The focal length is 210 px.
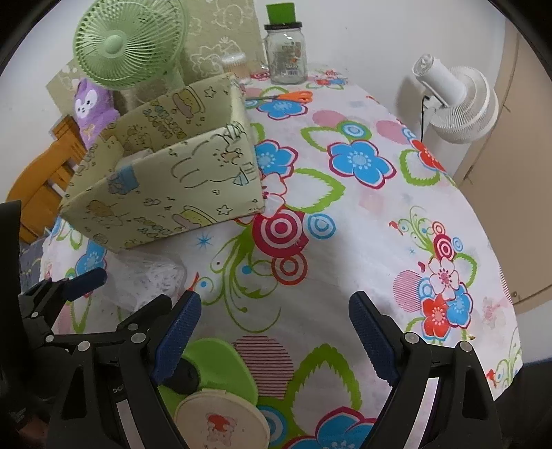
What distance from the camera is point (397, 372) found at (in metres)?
0.055

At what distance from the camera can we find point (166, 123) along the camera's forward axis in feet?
0.737

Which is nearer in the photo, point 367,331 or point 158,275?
point 367,331

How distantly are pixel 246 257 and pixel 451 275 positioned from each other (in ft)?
0.646

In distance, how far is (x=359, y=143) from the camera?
240 millimetres

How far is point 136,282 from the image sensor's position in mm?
176

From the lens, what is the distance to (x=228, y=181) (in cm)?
15.7

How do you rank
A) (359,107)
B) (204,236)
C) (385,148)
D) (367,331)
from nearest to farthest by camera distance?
(367,331)
(204,236)
(385,148)
(359,107)

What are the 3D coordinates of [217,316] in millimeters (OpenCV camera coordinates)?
(-48, 67, 163)

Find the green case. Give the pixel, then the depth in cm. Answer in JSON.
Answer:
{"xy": [221, 366], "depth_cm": 13.6}

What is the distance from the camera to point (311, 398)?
0.405 feet

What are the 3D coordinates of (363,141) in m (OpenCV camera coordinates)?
(0.117, -0.125, 0.242)

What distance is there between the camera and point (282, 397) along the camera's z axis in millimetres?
127

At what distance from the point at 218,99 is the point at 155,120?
87 mm

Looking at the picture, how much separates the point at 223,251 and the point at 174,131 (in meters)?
0.183

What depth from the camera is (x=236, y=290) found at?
0.173m

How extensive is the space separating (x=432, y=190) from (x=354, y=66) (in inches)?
19.91

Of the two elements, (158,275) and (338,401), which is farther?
(158,275)
